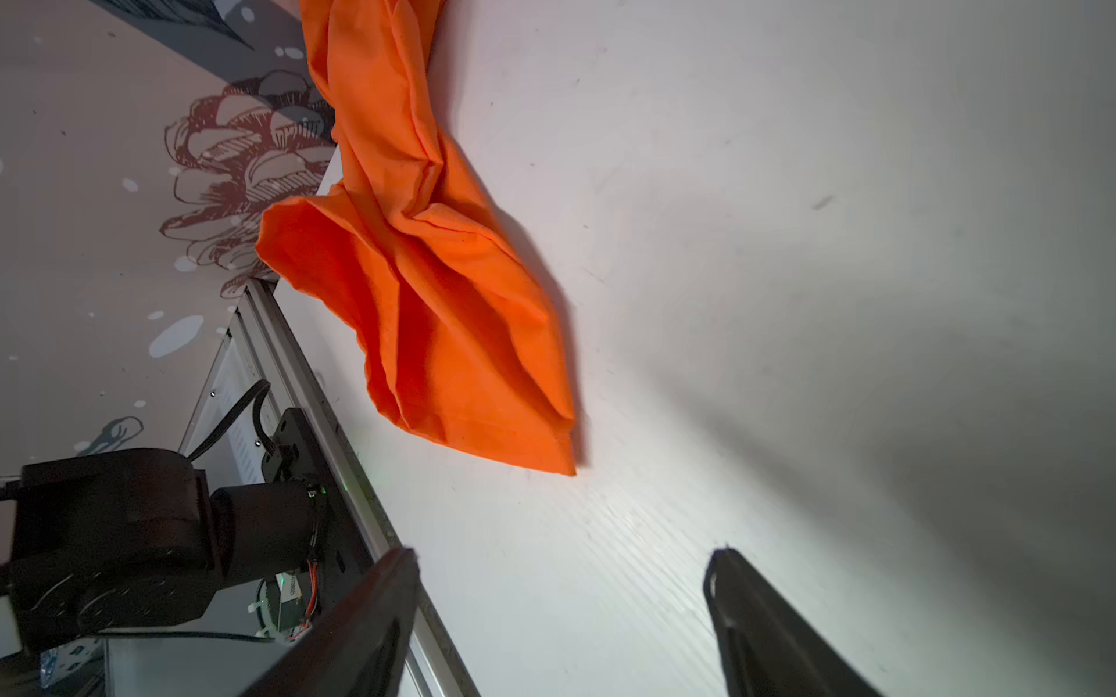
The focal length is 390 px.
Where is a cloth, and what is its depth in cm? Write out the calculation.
Pixel: (397, 248)
Edges: (296, 288), (494, 216)
Size in the image = sqrt((494 - 296)^2 + (288 - 216)^2) = 211 px
Actual size ≈ 13.5 cm
Depth = focal length * actual size / size in the image = 390 * 13.5 / 211 = 25.0 cm
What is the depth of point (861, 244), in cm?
14.9
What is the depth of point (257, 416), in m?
0.350
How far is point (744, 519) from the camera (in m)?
0.157
